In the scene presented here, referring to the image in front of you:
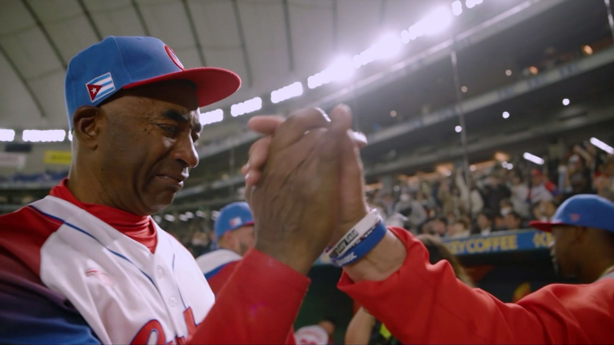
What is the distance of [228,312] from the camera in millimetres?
581

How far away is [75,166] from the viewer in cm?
112

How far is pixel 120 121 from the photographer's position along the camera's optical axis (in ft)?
3.34

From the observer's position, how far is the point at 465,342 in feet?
2.75

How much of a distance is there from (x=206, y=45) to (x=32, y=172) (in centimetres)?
2366

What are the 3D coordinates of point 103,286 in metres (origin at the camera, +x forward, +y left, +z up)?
(0.81, 0.42, -0.24)

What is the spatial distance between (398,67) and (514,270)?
390 inches

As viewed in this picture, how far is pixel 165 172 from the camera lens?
42.0 inches

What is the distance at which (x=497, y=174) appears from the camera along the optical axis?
27.5 feet

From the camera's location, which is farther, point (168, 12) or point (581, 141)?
point (581, 141)

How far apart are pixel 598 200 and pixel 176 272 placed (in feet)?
8.72

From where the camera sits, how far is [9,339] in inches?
25.5

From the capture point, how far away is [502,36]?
10.8 metres

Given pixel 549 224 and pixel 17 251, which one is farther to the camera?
pixel 549 224

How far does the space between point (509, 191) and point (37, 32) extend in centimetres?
773

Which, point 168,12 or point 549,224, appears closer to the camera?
point 549,224

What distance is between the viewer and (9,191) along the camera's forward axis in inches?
961

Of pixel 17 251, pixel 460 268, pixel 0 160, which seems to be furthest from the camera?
pixel 0 160

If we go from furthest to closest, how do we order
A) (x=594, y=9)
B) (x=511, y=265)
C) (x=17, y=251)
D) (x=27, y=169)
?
(x=27, y=169)
(x=594, y=9)
(x=511, y=265)
(x=17, y=251)

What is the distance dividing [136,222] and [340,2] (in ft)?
18.2

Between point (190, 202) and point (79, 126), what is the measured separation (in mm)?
21267

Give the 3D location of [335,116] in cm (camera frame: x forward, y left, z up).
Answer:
(71, -5, 10)

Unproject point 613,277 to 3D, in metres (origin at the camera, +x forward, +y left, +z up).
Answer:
(1.78, -1.40, -0.48)
